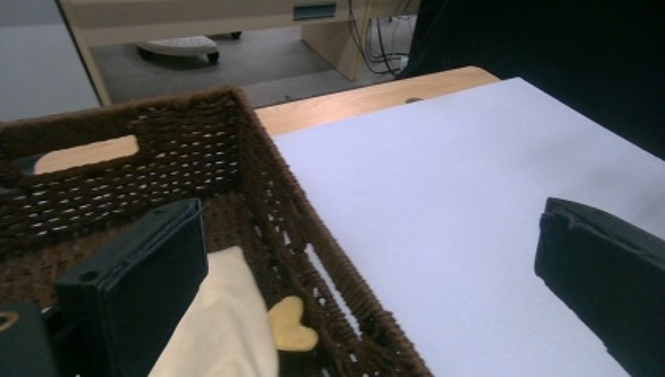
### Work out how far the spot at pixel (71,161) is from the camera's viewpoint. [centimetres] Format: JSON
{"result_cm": 38.1}

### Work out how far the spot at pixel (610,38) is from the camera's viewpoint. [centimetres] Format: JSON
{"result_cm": 95.0}

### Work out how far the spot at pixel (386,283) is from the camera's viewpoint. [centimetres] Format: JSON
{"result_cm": 31.7}

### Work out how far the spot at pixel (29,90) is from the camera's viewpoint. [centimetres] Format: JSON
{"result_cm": 107.7}

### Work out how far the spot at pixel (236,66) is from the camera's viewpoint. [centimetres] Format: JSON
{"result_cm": 183.8}

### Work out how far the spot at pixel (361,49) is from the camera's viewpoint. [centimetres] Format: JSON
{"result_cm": 178.2}

